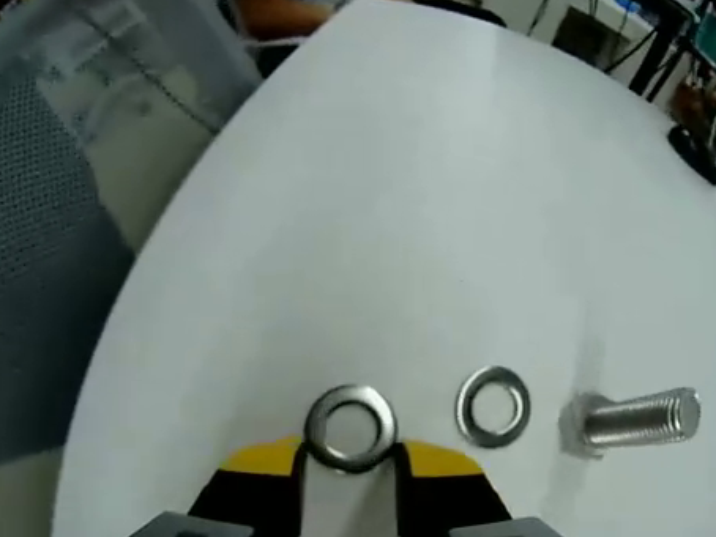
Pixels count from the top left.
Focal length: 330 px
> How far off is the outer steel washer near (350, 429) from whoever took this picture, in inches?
4.7 inches
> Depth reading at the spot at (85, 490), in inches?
3.7 inches
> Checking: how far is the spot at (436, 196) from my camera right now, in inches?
6.7 inches
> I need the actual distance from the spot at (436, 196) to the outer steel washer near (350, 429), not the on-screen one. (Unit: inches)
4.8 inches
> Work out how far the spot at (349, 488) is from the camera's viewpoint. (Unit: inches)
4.2 inches
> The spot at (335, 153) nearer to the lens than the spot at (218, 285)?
No
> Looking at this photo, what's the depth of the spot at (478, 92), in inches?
8.7 inches
